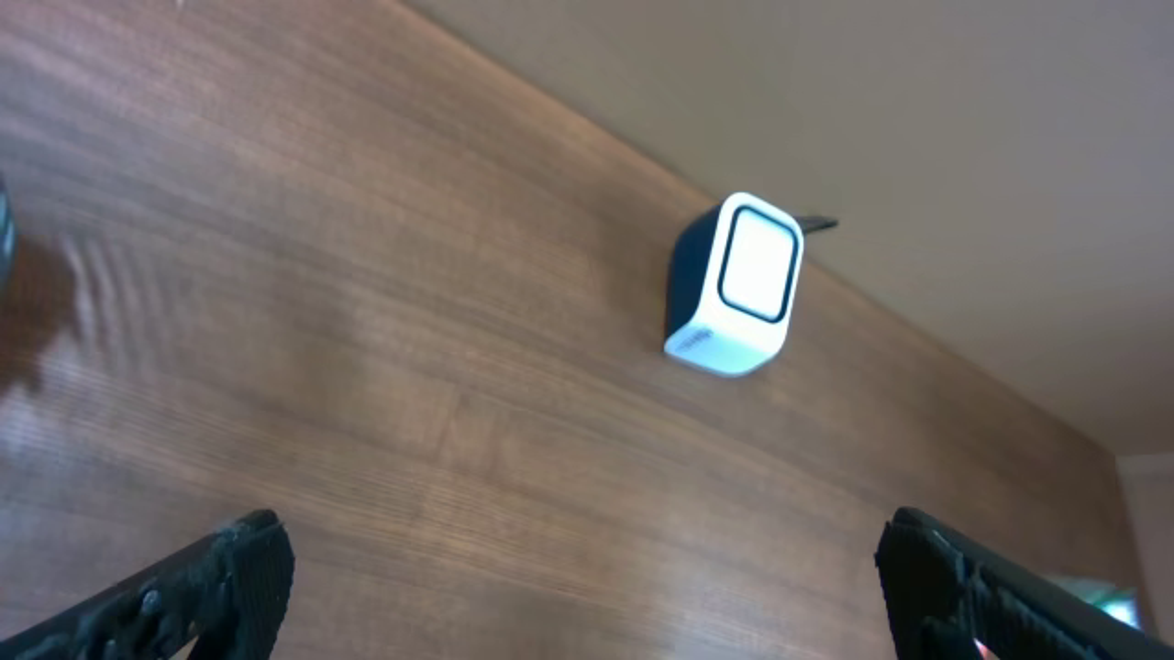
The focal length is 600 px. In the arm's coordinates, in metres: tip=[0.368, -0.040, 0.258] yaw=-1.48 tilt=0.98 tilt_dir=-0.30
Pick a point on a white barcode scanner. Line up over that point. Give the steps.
White barcode scanner: at (740, 248)
Spot straight below the gripper: (325, 576)
Error right in the image ≈ 0.245 m
Error up in the image ≈ 0.237 m
Image right, in the arm's axes = (cos(yaw), sin(yaw)) = (cos(-1.48), sin(-1.48)) = (0.091, -0.996)
Image up, in the arm's axes = (-sin(yaw), cos(yaw)) = (0.996, 0.091)
Move = error right * image right + error up * image up = 0.245 * (0.091, -0.996) + 0.237 * (0.996, 0.091) = (0.258, -0.222) m
New position = tip + move = (0.368, -0.040) + (0.258, -0.222) = (0.626, -0.262) m
Length of the move = sqrt(0.258^2 + (-0.222)^2) = 0.340 m
Already lined up (within 0.02 m)? 0.340 >= 0.02, so no
